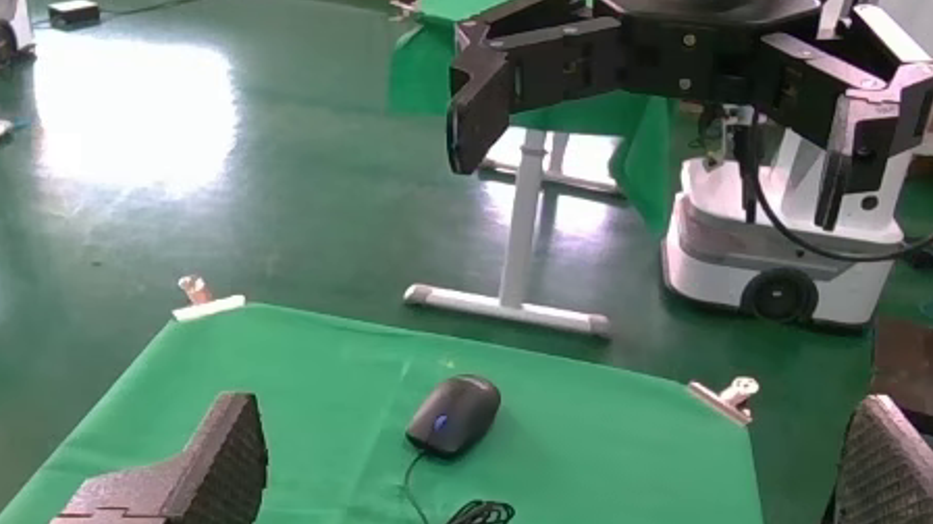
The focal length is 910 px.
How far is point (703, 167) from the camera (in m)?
2.533
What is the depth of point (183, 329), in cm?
91.7
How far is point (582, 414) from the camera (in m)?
0.869
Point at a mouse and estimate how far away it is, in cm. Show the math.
Position in the image: (456, 412)
Edges: (420, 452), (489, 383)
Span in the image = √((489 − 420)² + (452 − 383)²) = 98 px
Actual span ≈ 9.2 cm
Depth = focal length × actual span ÷ span in the image = 910 × 9.2 ÷ 98 = 85.4 cm
